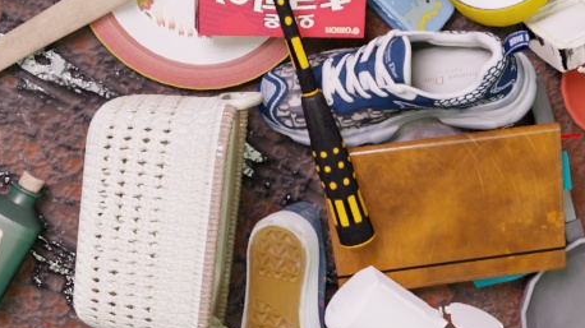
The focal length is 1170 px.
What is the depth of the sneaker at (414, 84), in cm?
109.0
